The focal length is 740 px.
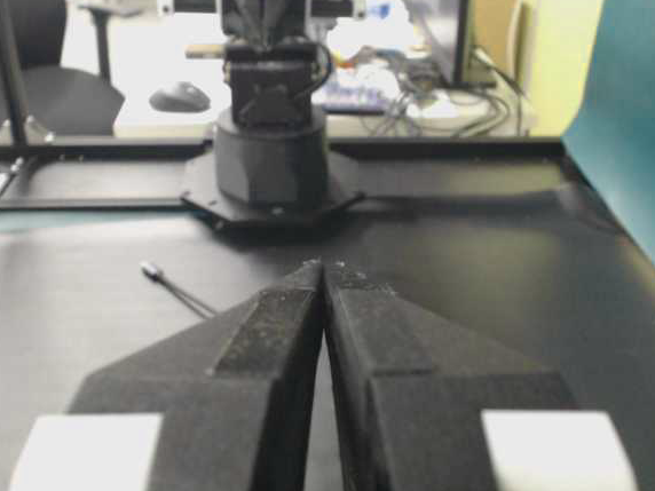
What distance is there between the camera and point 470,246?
72.3 centimetres

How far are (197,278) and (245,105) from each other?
0.526 ft

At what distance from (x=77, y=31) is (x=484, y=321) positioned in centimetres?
224.4

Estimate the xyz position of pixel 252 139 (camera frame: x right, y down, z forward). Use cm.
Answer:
(-6.5, -9.2, 64.2)

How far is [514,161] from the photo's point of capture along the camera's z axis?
2.960 ft

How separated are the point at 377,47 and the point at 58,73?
90.1cm

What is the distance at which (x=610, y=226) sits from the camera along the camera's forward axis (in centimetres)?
76.9

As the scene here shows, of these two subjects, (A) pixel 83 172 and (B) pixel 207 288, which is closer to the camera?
(B) pixel 207 288

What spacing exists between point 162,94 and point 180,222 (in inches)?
18.08

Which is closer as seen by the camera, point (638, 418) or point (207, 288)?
point (638, 418)

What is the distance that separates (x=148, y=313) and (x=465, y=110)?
645 millimetres

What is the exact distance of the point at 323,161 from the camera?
690mm

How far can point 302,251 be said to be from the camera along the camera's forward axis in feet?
2.330

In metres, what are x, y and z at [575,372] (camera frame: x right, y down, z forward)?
(0.190, 0.097, 0.570)

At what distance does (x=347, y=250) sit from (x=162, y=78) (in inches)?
25.99

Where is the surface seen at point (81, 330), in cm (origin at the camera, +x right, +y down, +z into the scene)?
(-19.9, 6.9, 60.0)

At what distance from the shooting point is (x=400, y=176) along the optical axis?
854 mm

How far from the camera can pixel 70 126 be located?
1551 millimetres

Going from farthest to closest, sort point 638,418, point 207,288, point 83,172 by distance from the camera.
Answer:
point 83,172 → point 207,288 → point 638,418

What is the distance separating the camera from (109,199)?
0.772 metres

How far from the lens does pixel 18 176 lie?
0.822 meters

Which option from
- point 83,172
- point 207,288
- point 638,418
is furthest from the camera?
point 83,172
